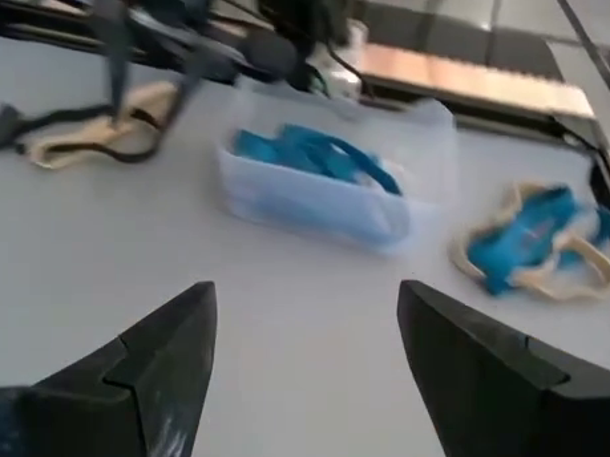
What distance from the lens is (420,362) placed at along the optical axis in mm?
96

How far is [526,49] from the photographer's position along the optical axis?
2.663 m

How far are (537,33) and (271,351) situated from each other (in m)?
3.192

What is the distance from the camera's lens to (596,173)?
0.517 meters

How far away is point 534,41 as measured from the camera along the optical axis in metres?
2.742

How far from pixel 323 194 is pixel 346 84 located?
21.7 centimetres

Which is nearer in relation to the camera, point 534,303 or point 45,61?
point 534,303

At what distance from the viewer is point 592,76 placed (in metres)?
2.608

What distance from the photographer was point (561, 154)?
539 mm

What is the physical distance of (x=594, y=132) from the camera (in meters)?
0.554

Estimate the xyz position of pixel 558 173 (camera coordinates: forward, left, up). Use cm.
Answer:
(51.6, -28.9, 6.3)

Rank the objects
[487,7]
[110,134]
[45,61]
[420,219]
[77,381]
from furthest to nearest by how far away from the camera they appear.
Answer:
1. [487,7]
2. [45,61]
3. [110,134]
4. [420,219]
5. [77,381]

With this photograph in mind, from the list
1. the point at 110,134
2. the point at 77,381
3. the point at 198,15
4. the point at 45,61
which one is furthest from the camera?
the point at 45,61

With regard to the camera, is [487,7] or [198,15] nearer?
[198,15]

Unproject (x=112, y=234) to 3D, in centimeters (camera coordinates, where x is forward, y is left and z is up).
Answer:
(36.7, 16.8, -0.5)

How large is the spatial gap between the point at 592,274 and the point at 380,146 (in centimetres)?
23.7

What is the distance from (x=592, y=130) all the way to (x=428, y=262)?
1.042ft

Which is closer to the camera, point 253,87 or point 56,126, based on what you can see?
point 56,126

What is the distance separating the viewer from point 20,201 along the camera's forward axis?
0.371m

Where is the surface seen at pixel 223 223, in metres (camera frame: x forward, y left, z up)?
(0.395, 0.075, 0.004)

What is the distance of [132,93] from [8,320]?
0.889ft

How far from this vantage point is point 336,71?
1.710 ft

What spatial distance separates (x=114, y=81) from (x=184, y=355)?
0.281 metres
